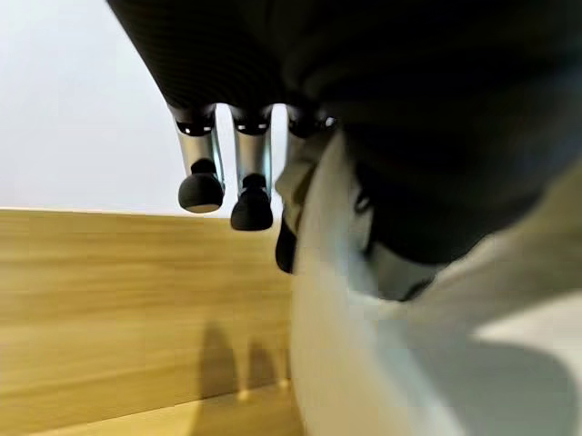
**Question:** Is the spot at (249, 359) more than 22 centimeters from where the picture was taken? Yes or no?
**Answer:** no

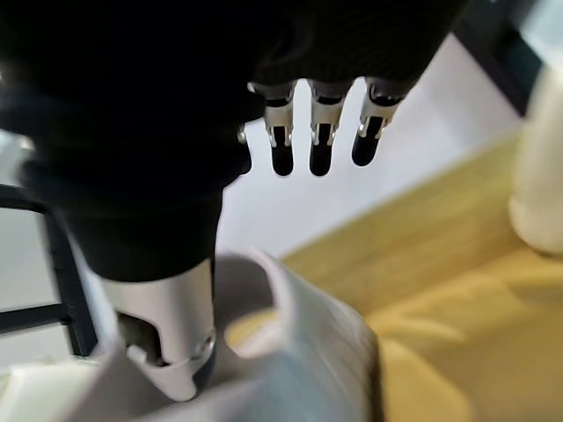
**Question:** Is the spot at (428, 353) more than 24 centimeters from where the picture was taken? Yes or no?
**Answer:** no

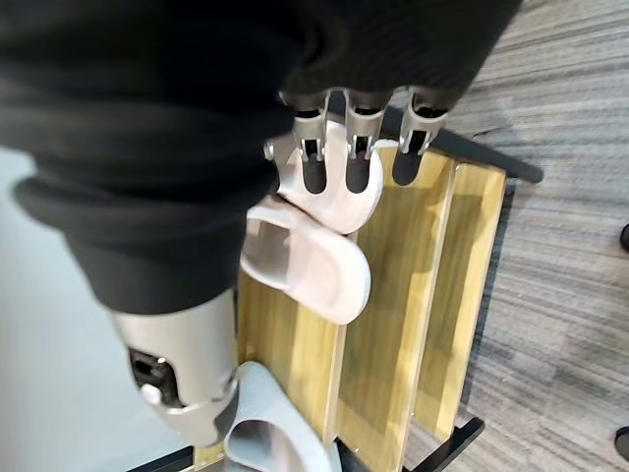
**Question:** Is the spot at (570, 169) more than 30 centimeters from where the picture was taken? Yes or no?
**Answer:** yes

